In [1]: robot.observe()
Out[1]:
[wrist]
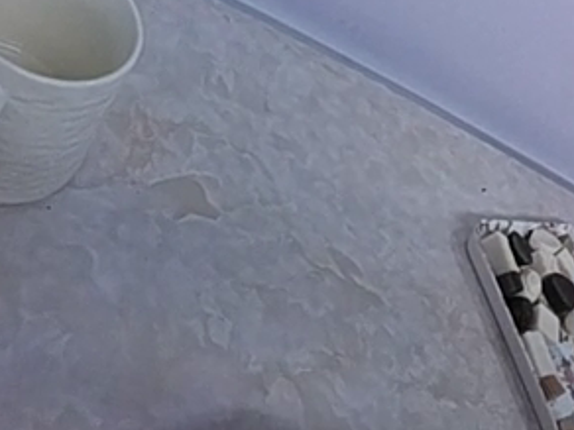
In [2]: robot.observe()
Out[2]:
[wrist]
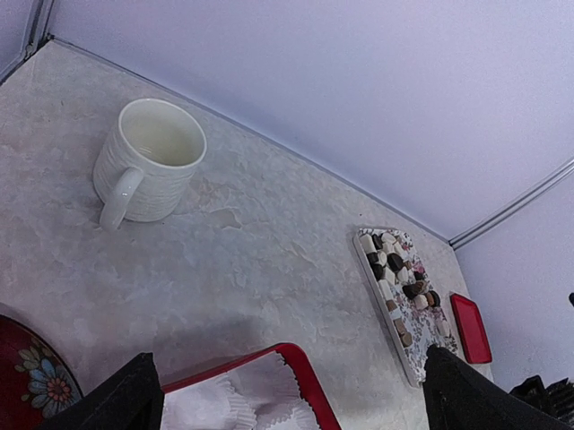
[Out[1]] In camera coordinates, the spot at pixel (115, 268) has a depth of 331 mm.
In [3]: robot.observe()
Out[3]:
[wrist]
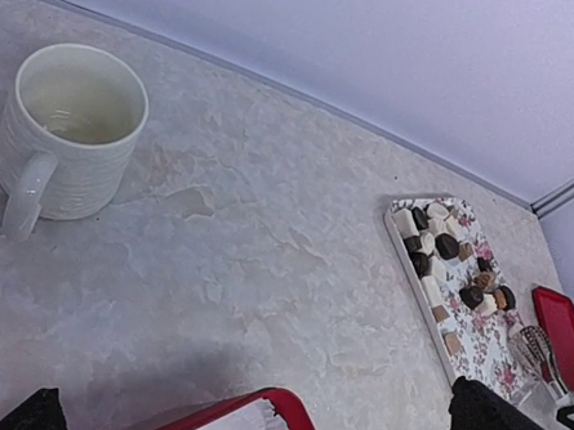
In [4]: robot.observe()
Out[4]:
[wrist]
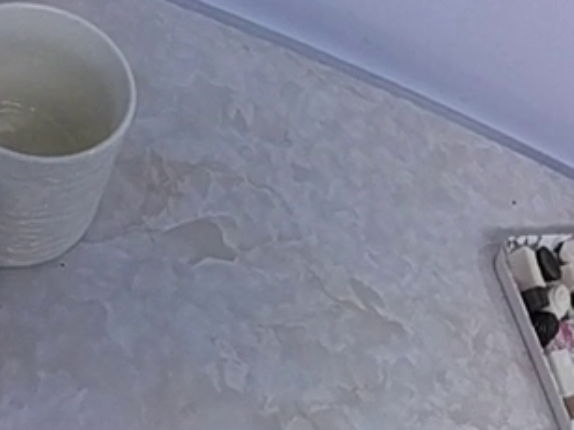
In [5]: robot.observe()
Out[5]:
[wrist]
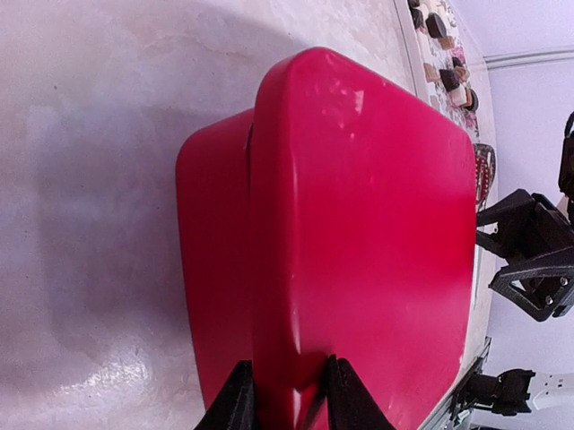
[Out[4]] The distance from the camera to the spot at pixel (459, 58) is 556 mm.
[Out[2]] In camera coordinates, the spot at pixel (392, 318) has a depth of 473 mm.
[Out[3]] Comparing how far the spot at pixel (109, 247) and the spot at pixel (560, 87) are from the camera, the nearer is the spot at pixel (109, 247).
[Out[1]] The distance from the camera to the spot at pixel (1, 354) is 272 mm.
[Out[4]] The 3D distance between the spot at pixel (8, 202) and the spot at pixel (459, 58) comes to 420 mm.
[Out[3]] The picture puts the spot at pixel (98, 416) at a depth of 249 mm.
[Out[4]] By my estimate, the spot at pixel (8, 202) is 257 mm from the camera.
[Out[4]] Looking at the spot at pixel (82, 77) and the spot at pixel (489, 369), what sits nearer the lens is the spot at pixel (82, 77).
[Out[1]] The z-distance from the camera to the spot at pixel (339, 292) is 417 mm.
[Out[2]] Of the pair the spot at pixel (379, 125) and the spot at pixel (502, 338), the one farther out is the spot at pixel (502, 338).
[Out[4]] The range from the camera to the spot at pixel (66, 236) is 304 mm.
